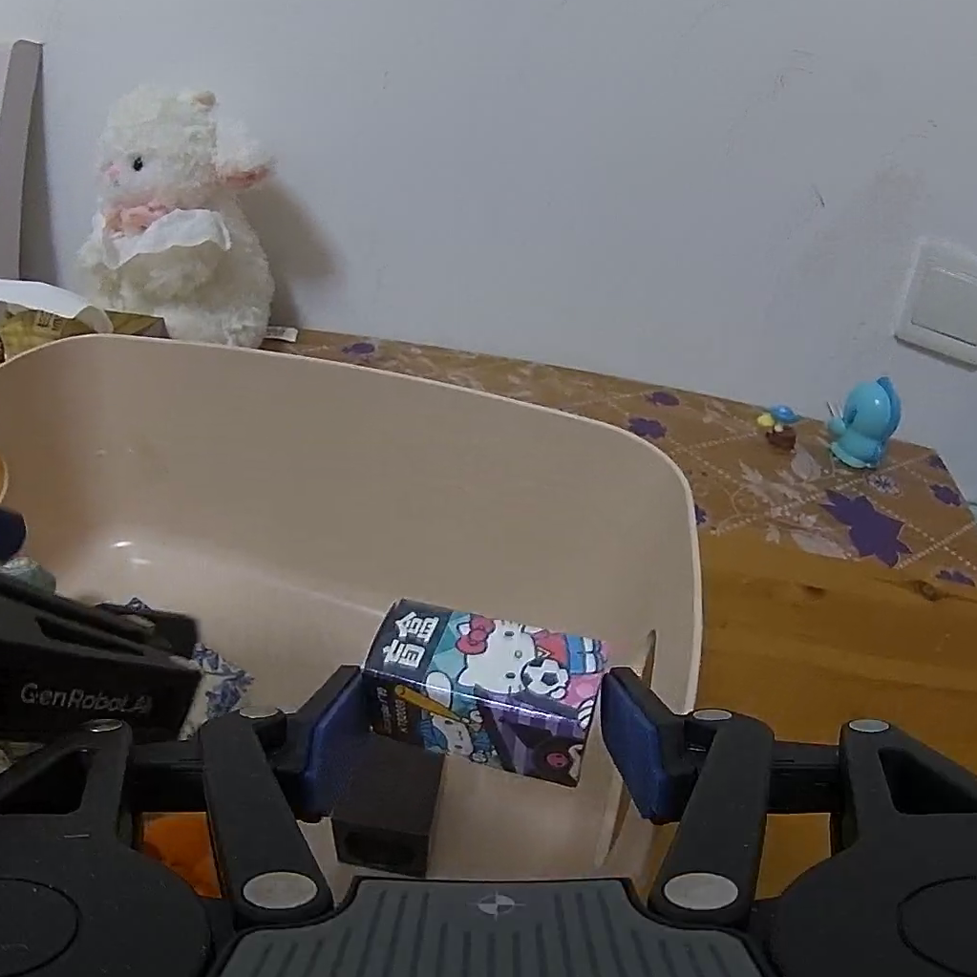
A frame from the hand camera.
[request] how long the Hello Kitty carton at [491, 690] in real life
[reply] Roughly 0.045 m.
[request] What's the camera depth reading for the blue figurine at [868, 422]?
[reply] Roughly 0.469 m.
[request] how wide would u say the Hello Kitty carton at [491, 690] is
[reply] Roughly 0.028 m.
[request] how far the Hello Kitty carton at [491, 690] from the blue figurine at [868, 422]
[reply] Roughly 0.448 m.
[request] which is nearer, the Hello Kitty carton at [491, 690] or the black box at [386, 814]
[reply] The Hello Kitty carton.
